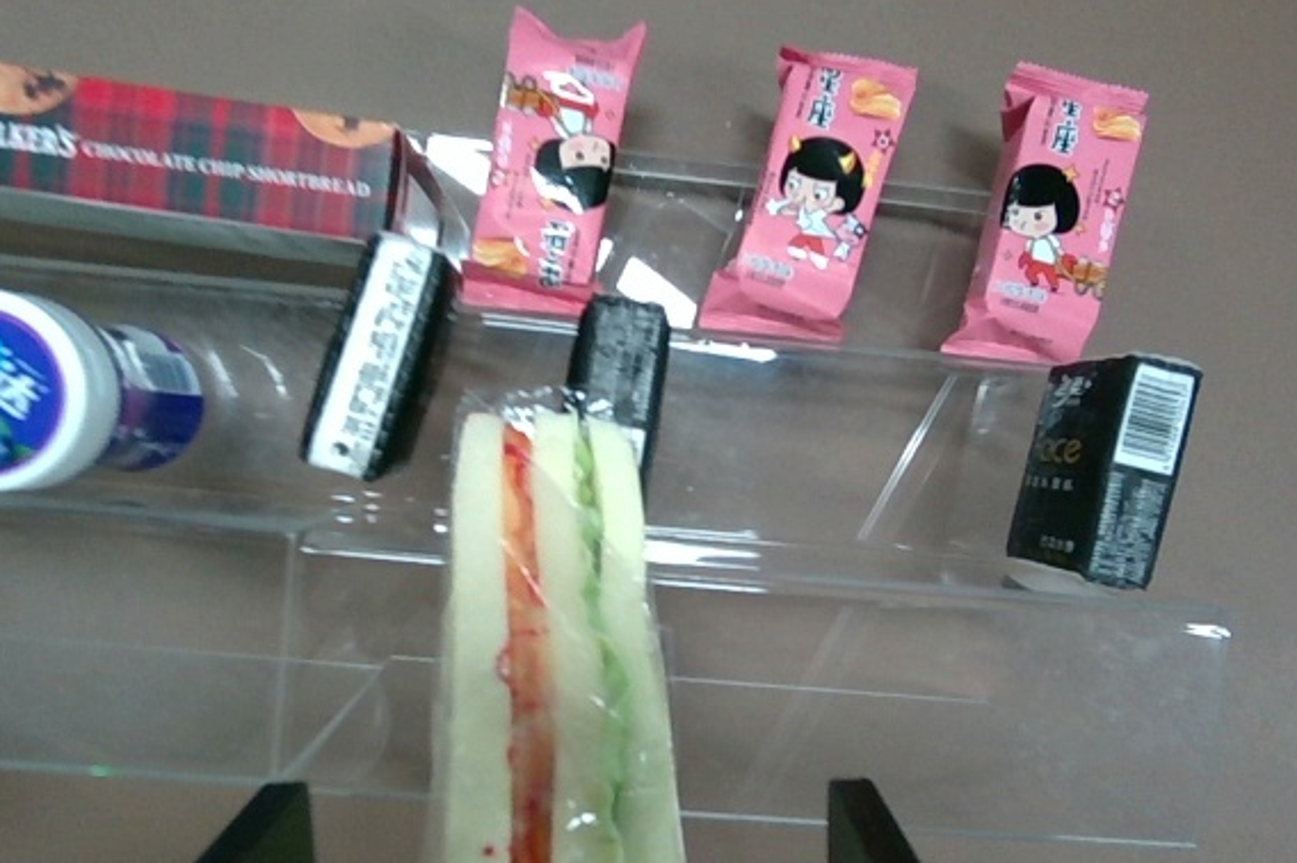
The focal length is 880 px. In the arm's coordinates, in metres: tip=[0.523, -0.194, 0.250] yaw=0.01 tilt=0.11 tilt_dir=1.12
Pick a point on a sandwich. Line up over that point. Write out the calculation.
Sandwich: pixel (556, 713)
Spot straight below the gripper: (581, 733)
Gap right in the image ≈ -0.006 m
Gap up in the image ≈ 0.003 m
Image right, in the arm's axes = (cos(yaw), sin(yaw)) = (cos(0.01), sin(0.01)) = (1.000, 0.010)
Image up, in the arm's axes = (-sin(yaw), cos(yaw)) = (-0.010, 1.000)
Move = gap right × image right + gap up × image up = -0.006 × (1.000, 0.010) + 0.003 × (-0.010, 1.000) = (-0.006, 0.003) m
New position = tip + move = (0.523, -0.194) + (-0.006, 0.003) = (0.517, -0.191) m
Distance to move = √((-0.006)² + 0.003²) = 0.007 m
Lined up already (within 0.02 m)? 0.007 < 0.02, so yes
